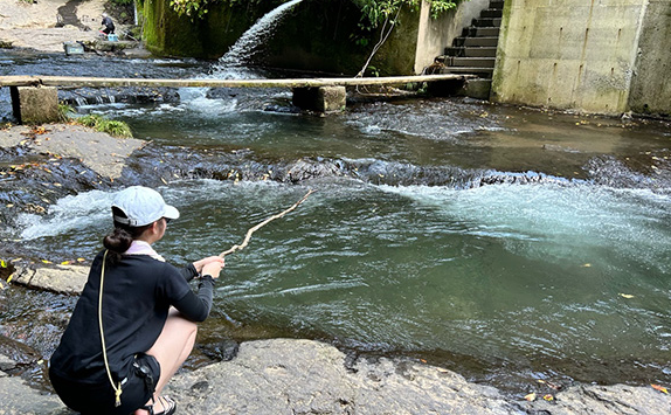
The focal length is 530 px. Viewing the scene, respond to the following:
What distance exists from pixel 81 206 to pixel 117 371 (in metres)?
4.20

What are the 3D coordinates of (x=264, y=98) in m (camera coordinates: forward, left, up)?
(12.17, 1.65, 2.53)

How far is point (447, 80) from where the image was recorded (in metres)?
12.5

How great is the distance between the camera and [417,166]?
7.29 metres

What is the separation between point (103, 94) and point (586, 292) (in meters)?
10.2

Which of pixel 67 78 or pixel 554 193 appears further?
pixel 67 78

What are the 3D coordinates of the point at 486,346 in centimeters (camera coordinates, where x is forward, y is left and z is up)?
(363, -103, -95)

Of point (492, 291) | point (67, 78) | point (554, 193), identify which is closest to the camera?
point (492, 291)

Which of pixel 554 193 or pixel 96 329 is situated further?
pixel 554 193

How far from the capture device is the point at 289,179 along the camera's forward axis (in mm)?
7066

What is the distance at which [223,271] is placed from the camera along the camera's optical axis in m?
4.56

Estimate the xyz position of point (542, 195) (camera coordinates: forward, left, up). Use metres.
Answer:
(6.74, -2.61, 0.15)

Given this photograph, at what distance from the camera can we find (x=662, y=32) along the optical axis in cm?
990

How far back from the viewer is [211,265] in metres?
2.86

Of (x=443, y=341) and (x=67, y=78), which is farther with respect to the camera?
(x=67, y=78)

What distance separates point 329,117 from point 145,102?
424cm

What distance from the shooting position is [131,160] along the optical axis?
7004 millimetres

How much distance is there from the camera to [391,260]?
4.97 metres

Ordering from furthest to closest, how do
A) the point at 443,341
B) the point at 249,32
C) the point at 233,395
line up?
1. the point at 249,32
2. the point at 443,341
3. the point at 233,395

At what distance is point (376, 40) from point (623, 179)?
744cm

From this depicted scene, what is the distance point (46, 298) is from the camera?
372 cm

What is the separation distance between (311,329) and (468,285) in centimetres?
155

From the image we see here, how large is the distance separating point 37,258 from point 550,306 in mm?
4183
